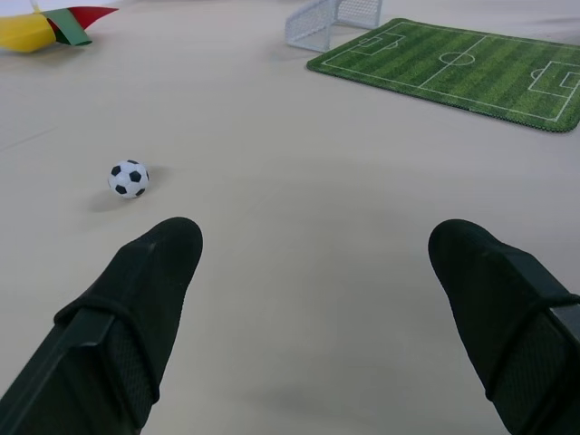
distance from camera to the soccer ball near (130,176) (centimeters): 21
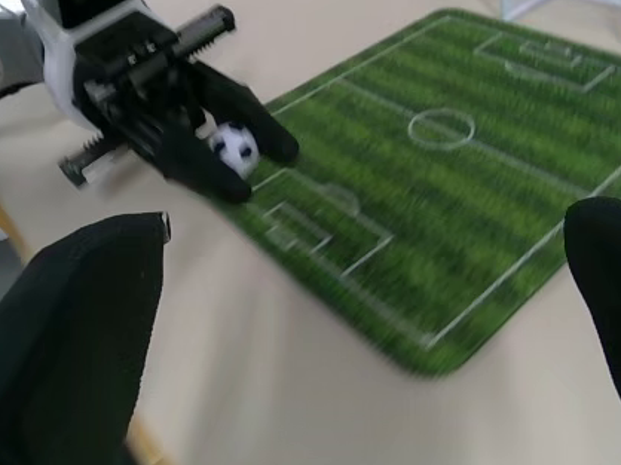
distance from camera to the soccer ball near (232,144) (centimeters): 25
